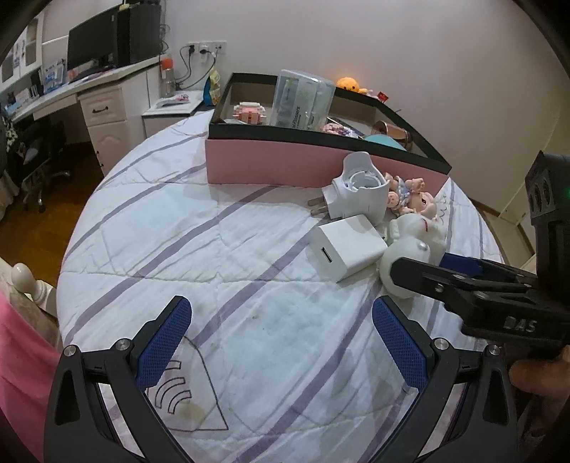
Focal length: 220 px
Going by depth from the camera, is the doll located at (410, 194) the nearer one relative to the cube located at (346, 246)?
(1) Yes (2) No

2

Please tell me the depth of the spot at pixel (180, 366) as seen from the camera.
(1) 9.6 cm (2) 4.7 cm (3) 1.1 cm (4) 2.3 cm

1

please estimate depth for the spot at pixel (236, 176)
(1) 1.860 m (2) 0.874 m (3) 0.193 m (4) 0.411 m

3

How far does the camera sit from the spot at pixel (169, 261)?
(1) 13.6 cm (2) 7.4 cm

1

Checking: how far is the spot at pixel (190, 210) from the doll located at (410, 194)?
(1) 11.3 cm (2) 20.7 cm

2

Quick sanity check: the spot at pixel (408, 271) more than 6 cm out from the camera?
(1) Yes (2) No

1

